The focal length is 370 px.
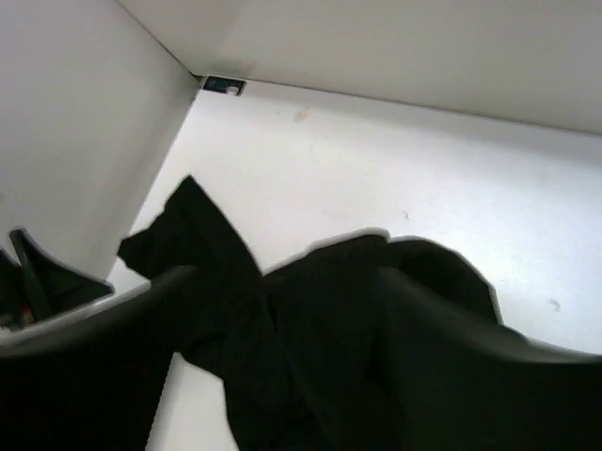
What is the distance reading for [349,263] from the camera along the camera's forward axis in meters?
0.480

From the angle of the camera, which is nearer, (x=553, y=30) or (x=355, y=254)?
(x=553, y=30)

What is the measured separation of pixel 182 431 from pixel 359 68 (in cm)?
61.1

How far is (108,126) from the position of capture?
70.2 cm

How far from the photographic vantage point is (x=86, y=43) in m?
0.618

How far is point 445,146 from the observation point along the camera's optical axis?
522 mm

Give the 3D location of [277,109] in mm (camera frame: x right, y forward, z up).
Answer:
(-42, 666, 221)

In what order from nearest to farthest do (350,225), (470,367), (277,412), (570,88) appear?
(470,367) → (570,88) → (277,412) → (350,225)

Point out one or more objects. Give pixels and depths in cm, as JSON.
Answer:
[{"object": "trousers", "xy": [328, 319], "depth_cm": 46.9}]

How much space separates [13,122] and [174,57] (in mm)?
333

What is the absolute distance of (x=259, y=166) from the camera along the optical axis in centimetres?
64.9

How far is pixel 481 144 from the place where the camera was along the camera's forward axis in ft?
1.647

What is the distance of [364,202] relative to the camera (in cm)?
55.0

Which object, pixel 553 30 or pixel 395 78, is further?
pixel 395 78

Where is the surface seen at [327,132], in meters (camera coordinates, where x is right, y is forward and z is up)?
(0.044, 0.609, 0.162)

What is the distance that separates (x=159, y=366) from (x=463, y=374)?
0.304 feet

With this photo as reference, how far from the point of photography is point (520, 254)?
0.447 metres

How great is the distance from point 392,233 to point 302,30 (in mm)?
302
